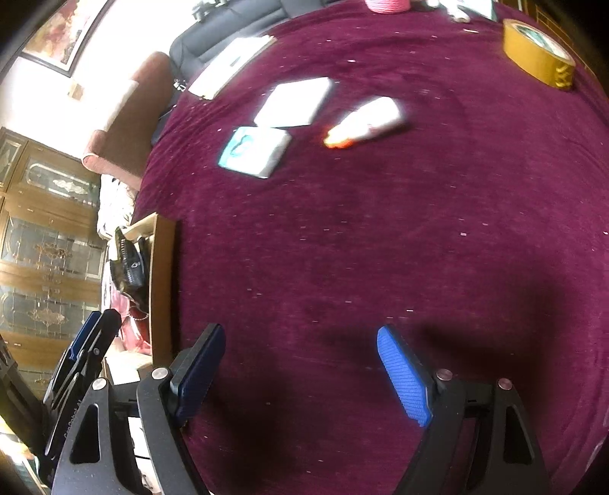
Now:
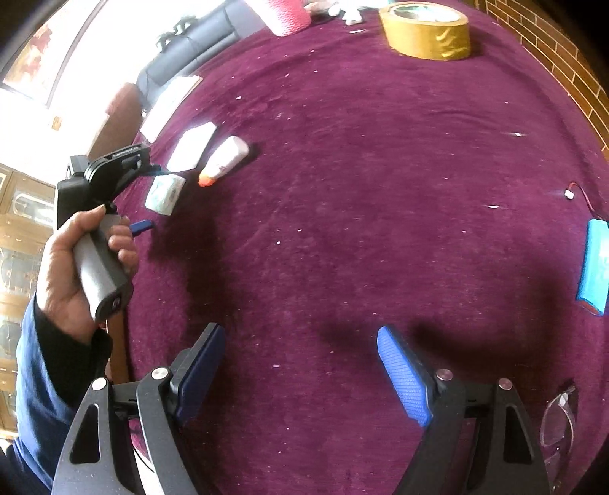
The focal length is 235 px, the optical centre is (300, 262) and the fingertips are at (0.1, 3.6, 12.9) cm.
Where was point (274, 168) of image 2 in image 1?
[438, 148]
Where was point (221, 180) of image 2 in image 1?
[362, 144]
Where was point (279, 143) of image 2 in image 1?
[436, 121]
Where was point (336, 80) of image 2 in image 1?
[473, 75]
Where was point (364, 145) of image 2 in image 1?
[525, 152]
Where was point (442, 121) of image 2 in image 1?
[571, 149]
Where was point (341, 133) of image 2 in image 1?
[502, 133]
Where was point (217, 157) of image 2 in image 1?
[363, 115]
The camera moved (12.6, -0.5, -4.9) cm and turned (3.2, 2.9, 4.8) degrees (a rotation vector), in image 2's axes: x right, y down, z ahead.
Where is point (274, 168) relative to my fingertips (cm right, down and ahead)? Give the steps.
Same point in image 1: (438, 148)
Lens distortion: too large to triangulate
Depth ≈ 21.5 cm
Right of the camera ≈ -2.6 cm
Down from the camera ≈ -9.2 cm
From the fingertips = (right, down, depth) - fingertips = (-2.6, -9.2, 21.5) - (0.1, 3.6, 12.9) = (-2.7, -12.8, 8.6) cm
Would closing now pinch that exact spot? no
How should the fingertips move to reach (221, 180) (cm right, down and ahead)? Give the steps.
Same point in image 1: (362, 144)
Lens distortion: too large to triangulate
Depth ≈ 24.7 cm
Right of the camera ≈ -9.1 cm
Down from the camera ≈ -9.4 cm
From the fingertips = (right, down, depth) - fingertips = (-9.1, -9.4, 24.7) - (0.1, 3.6, 12.9) = (-9.2, -13.0, 11.8) cm
Would closing now pinch that exact spot? no
